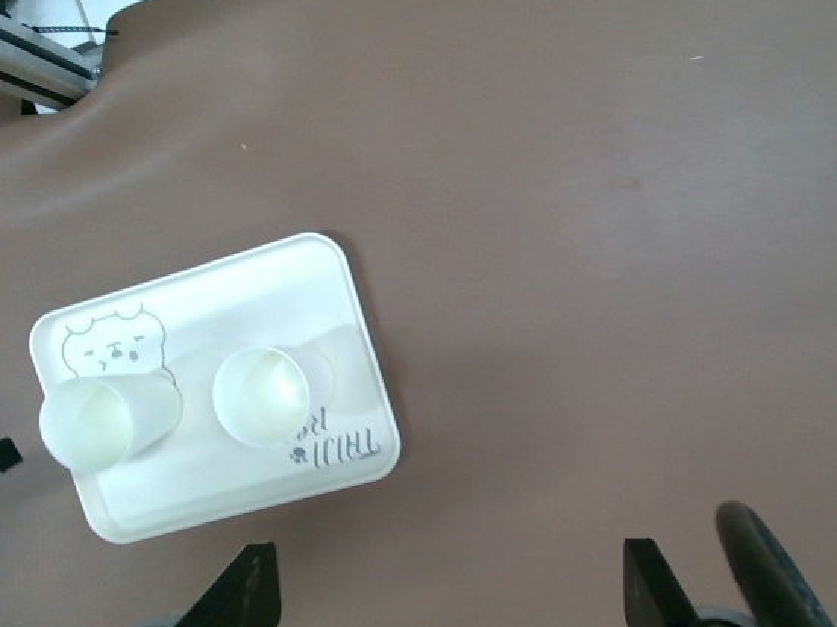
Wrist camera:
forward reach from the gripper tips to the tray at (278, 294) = 14.0 in.
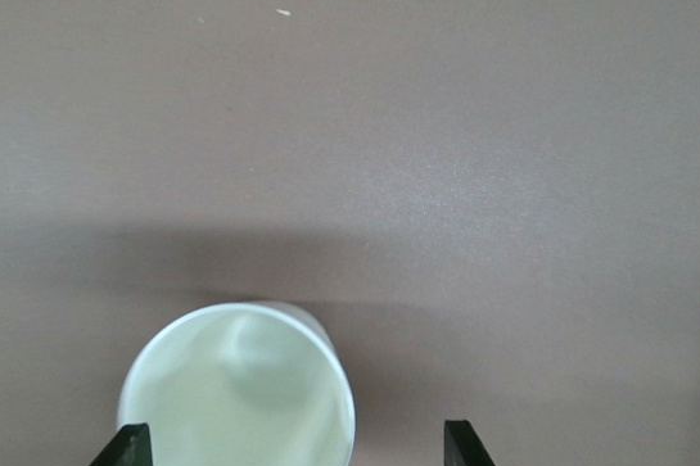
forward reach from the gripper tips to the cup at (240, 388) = 2.6 in.
